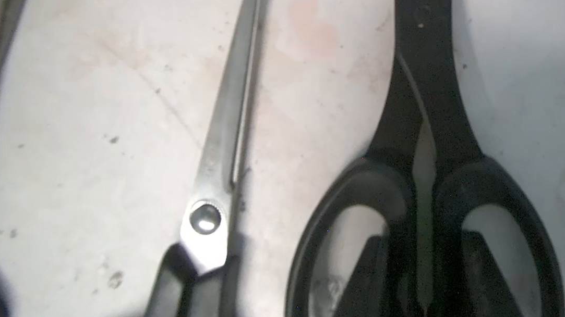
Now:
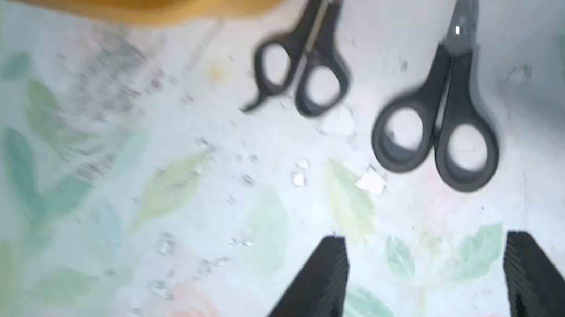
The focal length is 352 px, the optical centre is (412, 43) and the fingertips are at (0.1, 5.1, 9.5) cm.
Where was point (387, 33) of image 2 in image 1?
[79, 216]
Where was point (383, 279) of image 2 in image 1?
out of view
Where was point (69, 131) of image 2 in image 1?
out of view
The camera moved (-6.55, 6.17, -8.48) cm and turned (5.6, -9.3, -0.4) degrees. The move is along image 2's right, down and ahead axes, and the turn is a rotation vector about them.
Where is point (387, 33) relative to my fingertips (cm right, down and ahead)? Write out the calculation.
Match in image 1: (79, 216)
Lens distortion: small
Without the rotation = (79, 216) rotated by (-5.6, 9.3, 0.4) degrees = (160, 233)
Parallax in x = 160 - 387 = -227 px
Pixels from centre = 160 - 412 = -252 px
Depth = (focal length * move right - pixels from centre * move ahead) / parallax = (352 * (-6.55) - (-252) * (-8.48)) / (-227) = (-2305.6 - 2136.96) / (-227) = -4442.56 / (-227) = 19.6 cm
Right of the camera = (x - centre x) * depth / focal length = (387 - 412) * 19.6 / 352 = -1.4 cm
Down from the camera = (y - centre y) * depth / focal length = (33 - 43) * 19.6 / 352 = -0.6 cm
From the fingertips = (right, down, depth) - fingertips = (-1.4, -0.6, 19.6) - (0.1, 5.1, 9.5) = (-1.5, -5.7, 10.1) cm
Between the fingers? no
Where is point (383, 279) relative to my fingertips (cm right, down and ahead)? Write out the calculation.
Match in image 1: out of view, so can't triangulate
Estimated depth: about 18.6 cm
Right of the camera: about -1.6 cm
Down from the camera: about 11.7 cm
From the fingertips = (right, down, depth) - fingertips = (-1.6, 11.7, 18.6) - (0.1, 5.1, 9.5) = (-1.7, 6.6, 9.1) cm
Between the fingers? no
